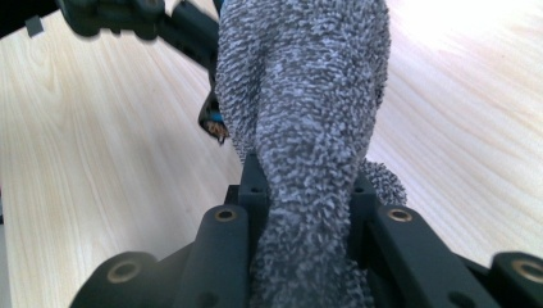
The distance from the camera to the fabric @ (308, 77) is 7.6 cm.
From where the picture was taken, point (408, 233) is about 6.5 cm away.
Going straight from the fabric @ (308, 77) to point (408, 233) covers 4.7 cm.
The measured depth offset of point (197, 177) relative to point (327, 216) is 17.2 cm.
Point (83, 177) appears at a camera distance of 26.1 cm.
